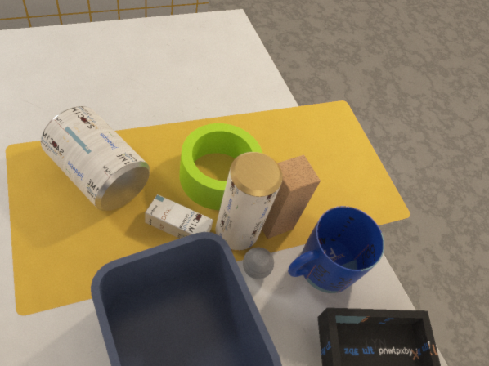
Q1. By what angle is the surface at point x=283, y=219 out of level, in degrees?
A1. 90

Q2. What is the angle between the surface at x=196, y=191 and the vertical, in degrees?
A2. 0

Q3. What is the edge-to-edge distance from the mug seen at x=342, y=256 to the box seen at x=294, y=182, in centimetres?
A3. 2.3

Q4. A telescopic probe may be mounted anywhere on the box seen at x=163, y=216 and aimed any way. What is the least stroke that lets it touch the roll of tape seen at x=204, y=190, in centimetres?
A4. 2.4

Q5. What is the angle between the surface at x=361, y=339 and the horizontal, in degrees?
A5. 0

